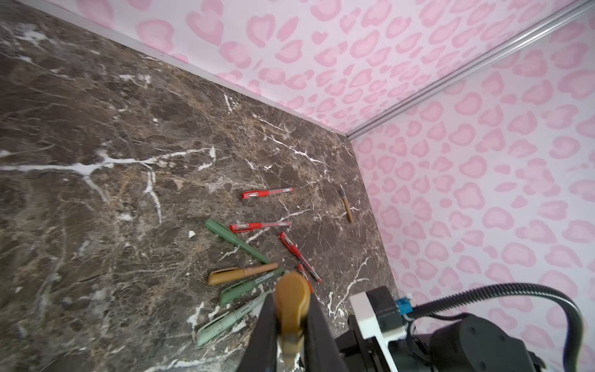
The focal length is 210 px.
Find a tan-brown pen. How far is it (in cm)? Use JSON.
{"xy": [350, 216], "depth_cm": 68.2}
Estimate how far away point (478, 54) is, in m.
0.67
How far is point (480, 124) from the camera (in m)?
0.69
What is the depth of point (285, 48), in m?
0.46
